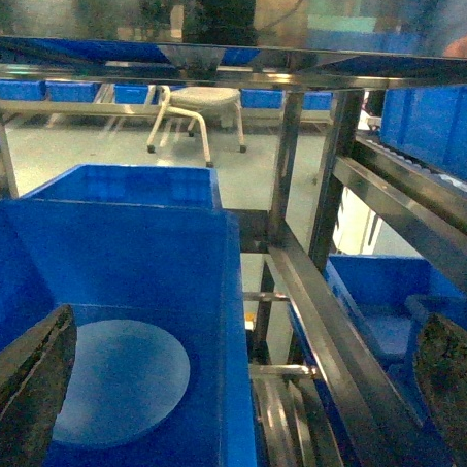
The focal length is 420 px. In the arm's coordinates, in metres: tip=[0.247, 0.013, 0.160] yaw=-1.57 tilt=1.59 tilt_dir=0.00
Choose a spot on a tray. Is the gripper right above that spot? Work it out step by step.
Tray: at (125, 380)
Where the gripper would land: below the image
Gap right in the image ~ -0.103 m
Gap up in the image ~ 0.255 m
Image right, in the arm's axes = (cos(yaw), sin(yaw)) = (cos(-1.57), sin(-1.57)) = (0.001, -1.000)
Image up, in the arm's axes = (-sin(yaw), cos(yaw)) = (1.000, 0.001)
Move = gap right * image right + gap up * image up = -0.103 * (0.001, -1.000) + 0.255 * (1.000, 0.001) = (0.255, 0.103) m
New position = tip + move = (0.247, 0.013) + (0.255, 0.103) = (0.502, 0.116) m
Length of the move = sqrt(0.255**2 + 0.103**2) = 0.275 m
Lined up (within 0.02 m)? 0.275 >= 0.02, so no
